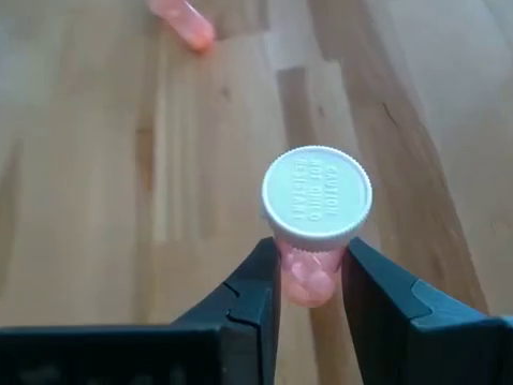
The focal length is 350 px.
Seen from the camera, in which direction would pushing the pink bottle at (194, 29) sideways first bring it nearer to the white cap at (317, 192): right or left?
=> right
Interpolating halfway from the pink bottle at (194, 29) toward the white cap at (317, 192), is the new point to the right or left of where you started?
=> right
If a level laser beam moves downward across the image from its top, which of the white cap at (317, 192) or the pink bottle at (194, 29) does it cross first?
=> the pink bottle
